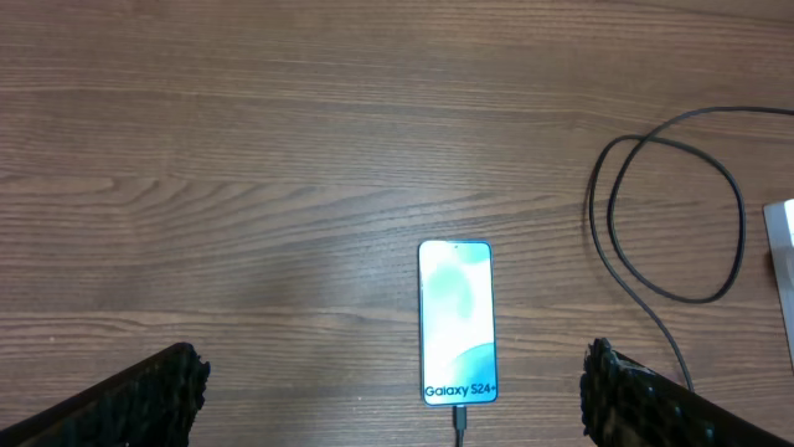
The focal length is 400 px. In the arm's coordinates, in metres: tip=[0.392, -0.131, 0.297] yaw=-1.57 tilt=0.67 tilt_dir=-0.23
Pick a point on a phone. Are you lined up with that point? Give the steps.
Phone: at (455, 277)
Spot straight below the gripper: (338, 317)
Gap right in the image ≈ 0.114 m
Gap up in the image ≈ 0.040 m
Image right, in the arm's axes = (cos(yaw), sin(yaw)) = (cos(-1.57), sin(-1.57)) = (0.001, -1.000)
Image up, in the arm's axes = (-sin(yaw), cos(yaw)) = (1.000, 0.001)
Move = gap right × image right + gap up × image up = 0.114 × (0.001, -1.000) + 0.040 × (1.000, 0.001) = (0.040, -0.114) m
New position = tip + move = (0.392, -0.131) + (0.040, -0.114) = (0.432, -0.245) m
Length of the move = √(0.040² + (-0.114)²) = 0.121 m
Lined up (within 0.02 m)? 0.121 ≥ 0.02, so no
